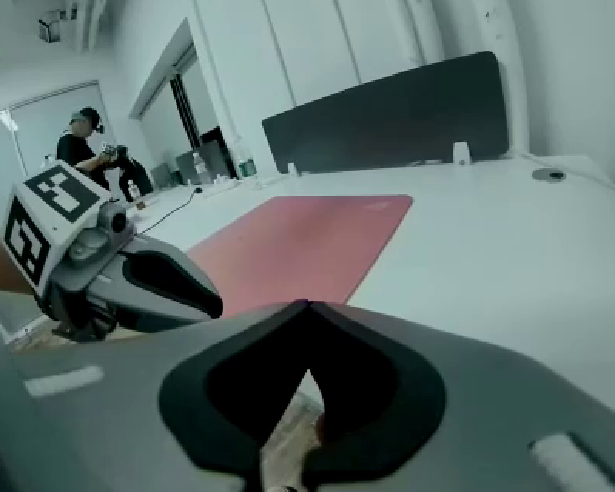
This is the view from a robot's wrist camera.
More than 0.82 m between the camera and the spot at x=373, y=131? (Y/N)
N.
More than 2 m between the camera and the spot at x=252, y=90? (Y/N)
N.
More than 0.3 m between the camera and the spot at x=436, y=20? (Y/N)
Y.
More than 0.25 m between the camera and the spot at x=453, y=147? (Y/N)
Y.
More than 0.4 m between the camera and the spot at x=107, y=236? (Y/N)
N.
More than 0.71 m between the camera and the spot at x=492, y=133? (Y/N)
N.
